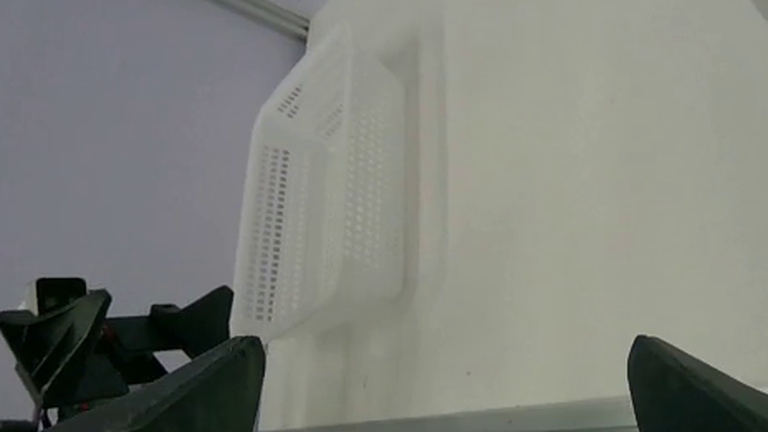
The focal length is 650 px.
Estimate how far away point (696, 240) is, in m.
0.425
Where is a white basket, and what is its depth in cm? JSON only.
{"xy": [336, 245], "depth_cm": 60.7}
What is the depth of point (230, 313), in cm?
50.5
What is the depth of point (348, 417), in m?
0.723
